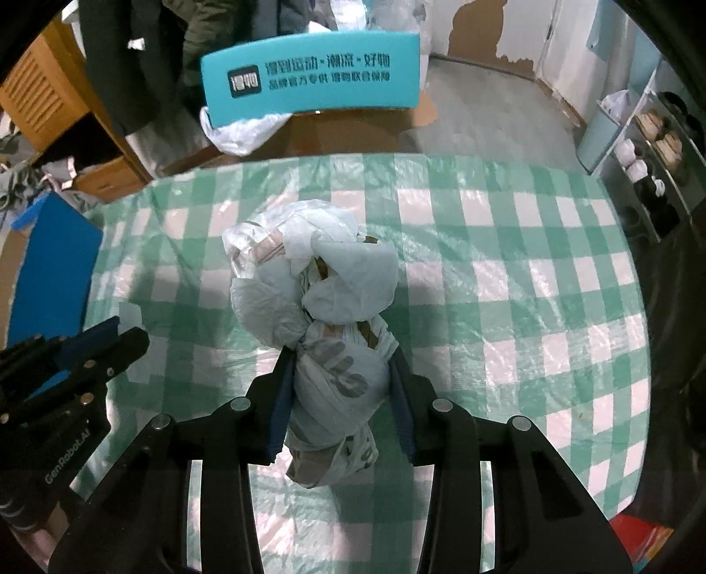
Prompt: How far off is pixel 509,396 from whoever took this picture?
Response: approximately 17.5 centimeters

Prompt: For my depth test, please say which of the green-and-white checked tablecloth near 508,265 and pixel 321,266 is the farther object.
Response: the green-and-white checked tablecloth near 508,265

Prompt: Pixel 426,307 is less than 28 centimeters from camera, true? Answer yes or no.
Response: yes

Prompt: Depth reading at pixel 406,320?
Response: approximately 20.6 centimeters

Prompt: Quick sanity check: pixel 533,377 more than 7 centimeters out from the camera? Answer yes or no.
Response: yes

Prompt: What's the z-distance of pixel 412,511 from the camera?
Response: approximately 14.6 centimeters

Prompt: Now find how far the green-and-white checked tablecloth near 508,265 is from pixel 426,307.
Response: approximately 8.8 centimeters

